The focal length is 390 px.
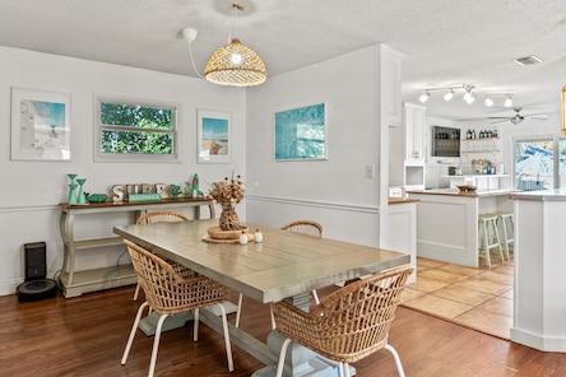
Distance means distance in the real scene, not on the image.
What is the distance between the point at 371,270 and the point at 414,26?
2284 mm

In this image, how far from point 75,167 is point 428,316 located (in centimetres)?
377

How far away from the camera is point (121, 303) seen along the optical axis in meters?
3.58

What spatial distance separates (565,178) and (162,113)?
26.9ft

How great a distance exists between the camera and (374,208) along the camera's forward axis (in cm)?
386

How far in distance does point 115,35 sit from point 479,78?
4.41 m

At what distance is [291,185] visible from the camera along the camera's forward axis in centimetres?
484

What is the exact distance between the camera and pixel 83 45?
3.69 metres

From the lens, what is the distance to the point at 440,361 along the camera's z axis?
8.35 ft

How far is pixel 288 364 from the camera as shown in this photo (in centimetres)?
212

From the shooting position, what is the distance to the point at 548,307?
8.83 ft

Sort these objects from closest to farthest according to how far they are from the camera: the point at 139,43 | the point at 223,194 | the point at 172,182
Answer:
the point at 223,194 < the point at 139,43 < the point at 172,182

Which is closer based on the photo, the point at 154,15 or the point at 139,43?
the point at 154,15

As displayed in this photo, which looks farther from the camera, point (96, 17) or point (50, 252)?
point (50, 252)

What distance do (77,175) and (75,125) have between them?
531mm

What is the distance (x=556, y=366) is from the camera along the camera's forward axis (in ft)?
8.09

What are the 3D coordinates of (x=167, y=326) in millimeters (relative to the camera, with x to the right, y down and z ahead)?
(-873, 1041, 2964)

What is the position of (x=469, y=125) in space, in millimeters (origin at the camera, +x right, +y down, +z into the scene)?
(4357, -1481, 9160)

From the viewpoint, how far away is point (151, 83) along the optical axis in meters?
4.63

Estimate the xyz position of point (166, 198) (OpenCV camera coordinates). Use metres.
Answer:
(-1.37, 0.11, 4.56)

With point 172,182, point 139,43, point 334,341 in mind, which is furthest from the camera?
point 172,182

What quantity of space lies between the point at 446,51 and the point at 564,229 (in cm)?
212

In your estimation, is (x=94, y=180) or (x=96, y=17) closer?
(x=96, y=17)
